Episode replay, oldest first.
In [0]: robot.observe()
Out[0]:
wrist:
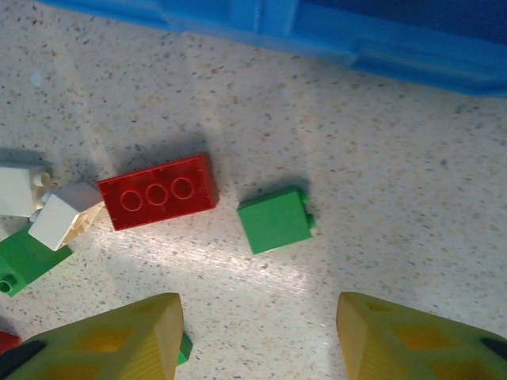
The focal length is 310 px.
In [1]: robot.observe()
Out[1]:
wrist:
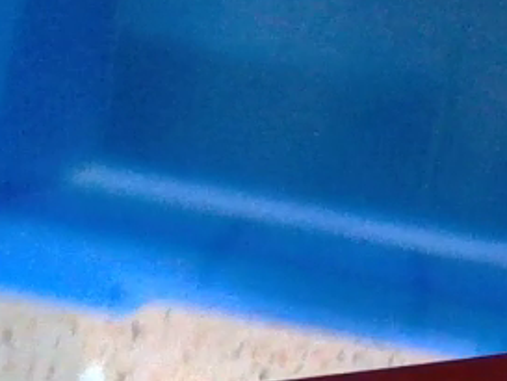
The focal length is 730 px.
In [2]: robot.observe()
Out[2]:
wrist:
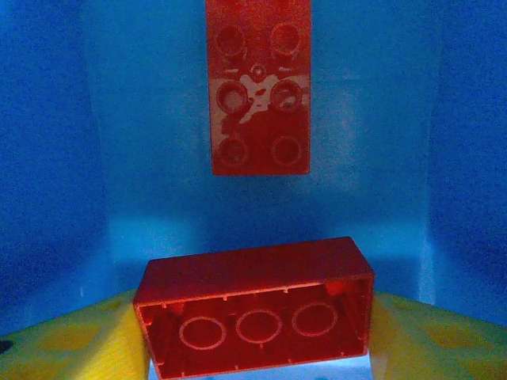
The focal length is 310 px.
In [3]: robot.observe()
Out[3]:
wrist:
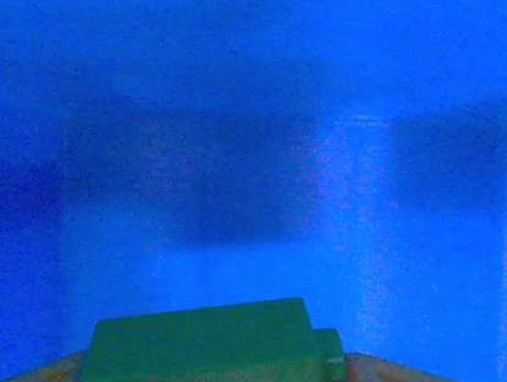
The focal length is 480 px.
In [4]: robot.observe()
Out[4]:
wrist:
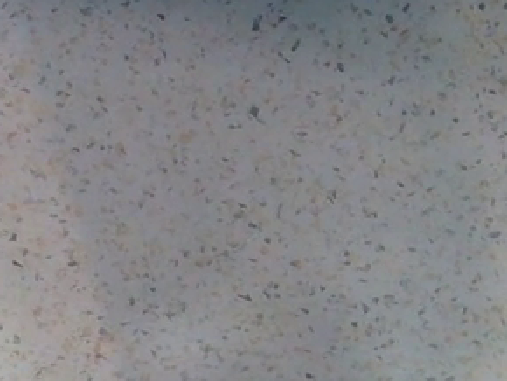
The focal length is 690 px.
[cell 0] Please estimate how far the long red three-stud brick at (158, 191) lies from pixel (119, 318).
Around 11.4 cm.

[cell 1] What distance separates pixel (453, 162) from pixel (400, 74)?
Around 2.5 cm.

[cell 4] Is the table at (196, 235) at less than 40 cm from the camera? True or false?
true

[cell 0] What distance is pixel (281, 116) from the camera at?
I'd estimate 18.6 cm.

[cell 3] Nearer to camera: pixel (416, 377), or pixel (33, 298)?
It's pixel (416, 377).

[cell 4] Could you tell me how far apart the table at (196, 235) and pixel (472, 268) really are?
It's about 10.2 cm.

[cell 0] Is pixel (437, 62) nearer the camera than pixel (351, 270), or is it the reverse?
The closer one is pixel (437, 62).

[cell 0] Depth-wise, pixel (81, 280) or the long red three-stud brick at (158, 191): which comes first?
The long red three-stud brick at (158, 191), it seems.

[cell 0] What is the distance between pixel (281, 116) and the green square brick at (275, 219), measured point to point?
That's roughly 6.2 cm.

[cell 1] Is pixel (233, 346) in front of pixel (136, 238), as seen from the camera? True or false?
false

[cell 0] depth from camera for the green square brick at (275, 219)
Depth: 18.6 cm.

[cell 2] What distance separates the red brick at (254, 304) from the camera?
Close to 8.6 cm.

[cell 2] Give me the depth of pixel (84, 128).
Close to 11.0 cm.

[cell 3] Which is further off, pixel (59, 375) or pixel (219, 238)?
That would be pixel (219, 238).

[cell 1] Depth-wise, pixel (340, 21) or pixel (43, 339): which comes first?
Pixel (340, 21) is closer.

